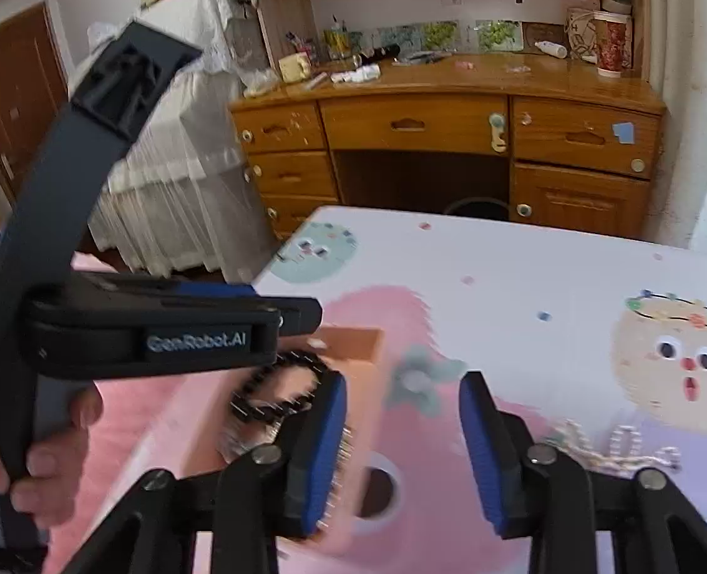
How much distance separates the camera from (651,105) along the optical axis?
0.53 m

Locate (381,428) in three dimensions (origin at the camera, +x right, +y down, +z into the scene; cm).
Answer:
(2.0, 11.4, 29.1)

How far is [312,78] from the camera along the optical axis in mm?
1034

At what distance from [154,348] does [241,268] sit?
1407mm

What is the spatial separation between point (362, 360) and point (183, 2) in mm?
1412

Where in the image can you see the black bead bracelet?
(269,389)

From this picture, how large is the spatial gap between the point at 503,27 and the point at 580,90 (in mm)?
584

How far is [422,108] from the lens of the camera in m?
0.81

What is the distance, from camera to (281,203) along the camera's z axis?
1.26m

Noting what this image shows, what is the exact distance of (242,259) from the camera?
143.4 centimetres

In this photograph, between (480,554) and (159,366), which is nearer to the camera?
(159,366)

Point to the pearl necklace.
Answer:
[619,445]

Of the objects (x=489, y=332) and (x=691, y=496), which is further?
(x=489, y=332)

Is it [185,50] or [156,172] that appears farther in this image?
[156,172]

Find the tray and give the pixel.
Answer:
[364,382]

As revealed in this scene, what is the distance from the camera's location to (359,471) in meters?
0.25

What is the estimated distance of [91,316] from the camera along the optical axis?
3.09 inches

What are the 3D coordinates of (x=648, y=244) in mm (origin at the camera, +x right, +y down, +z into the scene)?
(352, -52, 359)

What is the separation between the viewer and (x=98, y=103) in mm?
80

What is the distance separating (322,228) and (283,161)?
27.46 inches
